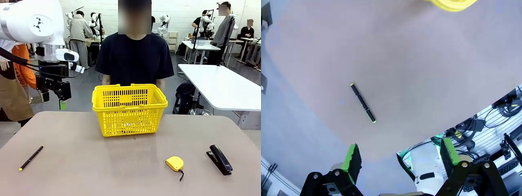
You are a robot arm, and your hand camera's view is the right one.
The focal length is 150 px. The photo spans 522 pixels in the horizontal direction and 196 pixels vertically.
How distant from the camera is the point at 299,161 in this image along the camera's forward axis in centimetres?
208.4

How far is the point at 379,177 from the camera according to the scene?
2.108 metres

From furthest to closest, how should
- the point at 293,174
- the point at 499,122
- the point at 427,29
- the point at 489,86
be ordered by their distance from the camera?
the point at 293,174
the point at 499,122
the point at 489,86
the point at 427,29

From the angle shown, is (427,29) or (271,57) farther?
(271,57)

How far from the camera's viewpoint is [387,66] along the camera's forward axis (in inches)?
14.24

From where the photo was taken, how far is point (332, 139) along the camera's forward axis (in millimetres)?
1737

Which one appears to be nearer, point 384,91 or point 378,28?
point 378,28

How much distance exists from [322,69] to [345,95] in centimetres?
9.9

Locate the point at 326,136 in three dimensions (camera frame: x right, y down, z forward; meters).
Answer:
(-0.818, 0.485, 1.722)

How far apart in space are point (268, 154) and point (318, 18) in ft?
10.972

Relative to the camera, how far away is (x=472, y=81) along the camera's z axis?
36.6 centimetres

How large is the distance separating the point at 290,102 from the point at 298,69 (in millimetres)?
1480

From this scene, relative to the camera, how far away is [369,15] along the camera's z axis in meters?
0.304

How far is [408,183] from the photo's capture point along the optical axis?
2.196 metres

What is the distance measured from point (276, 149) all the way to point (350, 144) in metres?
2.634

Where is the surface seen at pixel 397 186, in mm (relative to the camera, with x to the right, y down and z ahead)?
(117, 1513, 2236)

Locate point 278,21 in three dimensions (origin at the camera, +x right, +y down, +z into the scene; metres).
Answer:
(-0.334, -0.228, 0.302)

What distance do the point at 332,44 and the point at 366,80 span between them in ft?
0.433

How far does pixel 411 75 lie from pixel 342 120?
25.5 centimetres

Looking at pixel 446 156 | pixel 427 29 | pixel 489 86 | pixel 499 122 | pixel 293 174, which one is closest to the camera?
pixel 446 156

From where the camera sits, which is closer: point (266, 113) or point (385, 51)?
point (385, 51)

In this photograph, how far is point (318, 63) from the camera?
1.192 feet

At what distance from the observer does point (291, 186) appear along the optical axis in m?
2.572
